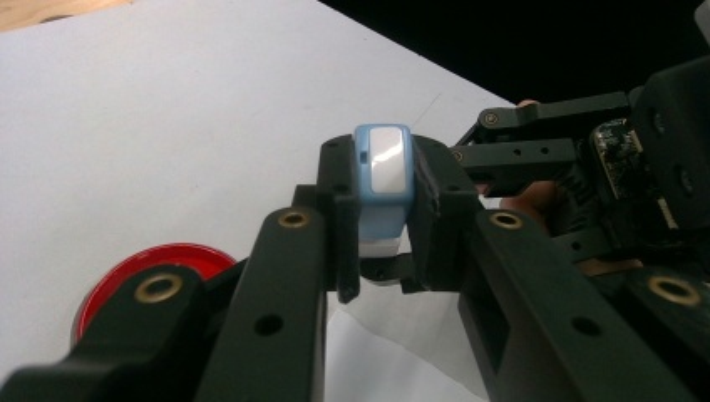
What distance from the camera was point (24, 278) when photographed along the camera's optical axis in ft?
0.578

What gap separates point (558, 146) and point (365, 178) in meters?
0.084

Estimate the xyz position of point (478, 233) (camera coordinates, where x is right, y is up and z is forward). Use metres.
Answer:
(0.026, -0.007, 0.077)

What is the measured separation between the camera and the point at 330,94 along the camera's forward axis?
344 millimetres

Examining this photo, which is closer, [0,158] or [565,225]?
[565,225]

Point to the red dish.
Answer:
[124,270]

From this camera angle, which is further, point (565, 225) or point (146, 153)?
point (146, 153)

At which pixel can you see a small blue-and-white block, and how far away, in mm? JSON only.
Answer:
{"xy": [382, 180], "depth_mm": 102}

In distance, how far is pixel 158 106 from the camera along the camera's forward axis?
0.273 metres

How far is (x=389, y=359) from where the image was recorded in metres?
0.192

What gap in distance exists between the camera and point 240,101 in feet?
0.992

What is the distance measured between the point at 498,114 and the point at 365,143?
7.0 cm

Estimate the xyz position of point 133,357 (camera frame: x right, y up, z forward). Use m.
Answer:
(-0.030, -0.021, 0.049)

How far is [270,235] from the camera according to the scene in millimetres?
76

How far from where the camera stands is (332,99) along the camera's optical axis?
0.339 m

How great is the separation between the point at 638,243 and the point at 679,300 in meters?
0.068

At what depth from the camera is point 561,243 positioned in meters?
0.128

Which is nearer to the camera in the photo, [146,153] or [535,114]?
[535,114]

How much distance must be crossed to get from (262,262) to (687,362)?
6.9 centimetres
